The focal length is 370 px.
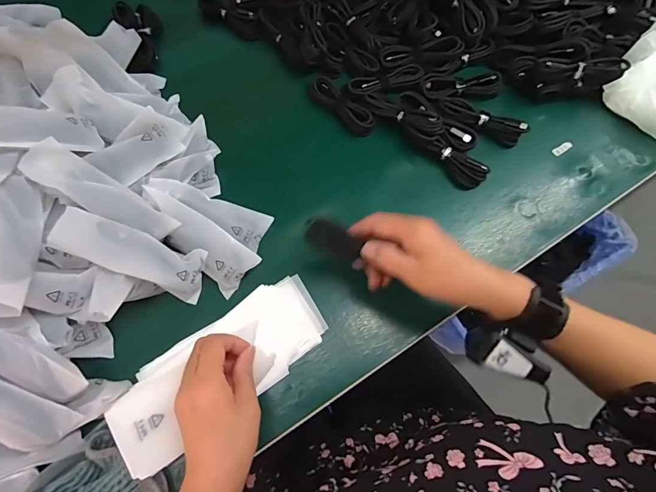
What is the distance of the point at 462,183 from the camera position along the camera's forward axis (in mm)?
469

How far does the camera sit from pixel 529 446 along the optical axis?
25.8 centimetres

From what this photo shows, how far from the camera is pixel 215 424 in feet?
0.963

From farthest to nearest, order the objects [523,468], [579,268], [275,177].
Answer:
[579,268], [275,177], [523,468]

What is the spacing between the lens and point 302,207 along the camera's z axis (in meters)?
0.713

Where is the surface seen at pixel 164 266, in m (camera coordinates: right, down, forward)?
(-0.171, 0.021, 0.373)

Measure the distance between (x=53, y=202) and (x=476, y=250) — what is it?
463mm

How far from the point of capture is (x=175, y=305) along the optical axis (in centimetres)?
40.3

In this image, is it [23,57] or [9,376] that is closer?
[9,376]

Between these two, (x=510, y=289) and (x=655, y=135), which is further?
(x=655, y=135)

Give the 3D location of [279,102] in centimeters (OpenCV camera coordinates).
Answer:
(-8.7, -25.0, 62.7)

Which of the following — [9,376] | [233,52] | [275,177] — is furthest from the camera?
[275,177]

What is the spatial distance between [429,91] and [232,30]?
0.312m

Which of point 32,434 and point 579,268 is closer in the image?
point 32,434

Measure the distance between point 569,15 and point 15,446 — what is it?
2.591ft

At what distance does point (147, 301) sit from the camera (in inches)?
15.52

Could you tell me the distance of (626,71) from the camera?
50.6cm

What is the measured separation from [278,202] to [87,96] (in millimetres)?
387

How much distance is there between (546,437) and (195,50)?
648mm

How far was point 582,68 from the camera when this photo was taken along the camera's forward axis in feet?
1.593

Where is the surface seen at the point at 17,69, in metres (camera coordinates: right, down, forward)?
(-0.355, -0.201, 0.380)

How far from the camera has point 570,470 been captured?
0.792 ft

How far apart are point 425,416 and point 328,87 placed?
0.414m
